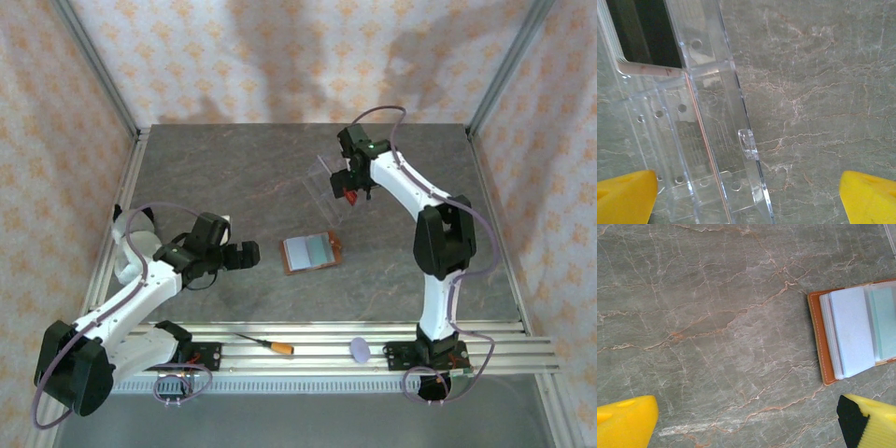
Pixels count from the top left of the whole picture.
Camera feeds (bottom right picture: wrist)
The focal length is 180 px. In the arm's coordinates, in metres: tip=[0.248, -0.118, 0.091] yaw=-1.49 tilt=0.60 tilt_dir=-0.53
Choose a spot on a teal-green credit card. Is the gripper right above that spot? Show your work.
Teal-green credit card: pixel (883, 322)
Going straight down, the gripper lands at: (715, 376)
Error right in the picture ≈ 0.204 m
Error up in the picture ≈ 0.053 m
Picture right, in the arm's axes = (cos(yaw), sin(yaw)) = (cos(-1.49), sin(-1.49)) = (0.081, -0.997)
Picture up, in the arm's axes = (-sin(yaw), cos(yaw)) = (0.997, 0.081)
Move = error right × picture right + error up × picture up = 0.204 × (0.081, -0.997) + 0.053 × (0.997, 0.081) = (0.069, -0.199) m
Target = tip + move = (0.248, -0.118) + (0.069, -0.199) = (0.317, -0.317) m
Distance to move = √(0.069² + (-0.199)²) = 0.211 m
Lined up (within 0.02 m)? 0.211 ≥ 0.02, so no
